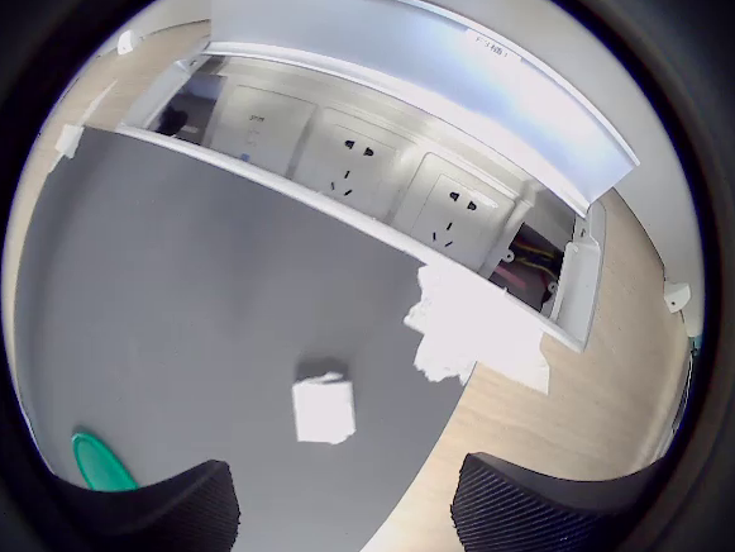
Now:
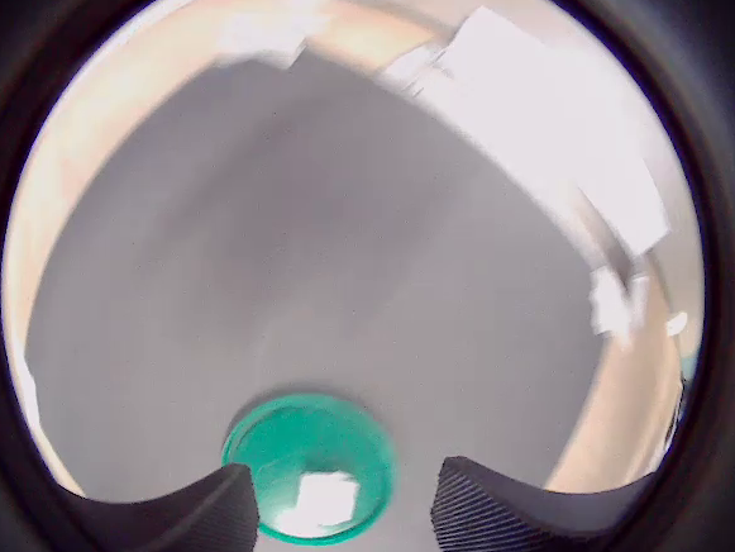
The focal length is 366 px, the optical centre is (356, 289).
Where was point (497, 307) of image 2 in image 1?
[175, 372]
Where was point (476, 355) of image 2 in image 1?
[164, 421]
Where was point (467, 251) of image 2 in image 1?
[138, 312]
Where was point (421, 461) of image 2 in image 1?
hidden
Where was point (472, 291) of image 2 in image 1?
[146, 357]
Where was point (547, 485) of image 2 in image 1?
out of view
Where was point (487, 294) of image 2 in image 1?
[161, 358]
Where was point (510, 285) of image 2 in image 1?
[188, 344]
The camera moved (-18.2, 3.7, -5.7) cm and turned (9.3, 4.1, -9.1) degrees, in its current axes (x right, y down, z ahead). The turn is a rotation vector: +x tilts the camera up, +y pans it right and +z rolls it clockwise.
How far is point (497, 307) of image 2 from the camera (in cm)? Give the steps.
In image 1: (175, 372)
Lens distortion: too large to triangulate
Depth ≈ 18.8 cm
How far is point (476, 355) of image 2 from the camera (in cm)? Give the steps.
In image 1: (164, 421)
Lens distortion: too large to triangulate
Depth ≈ 18.0 cm
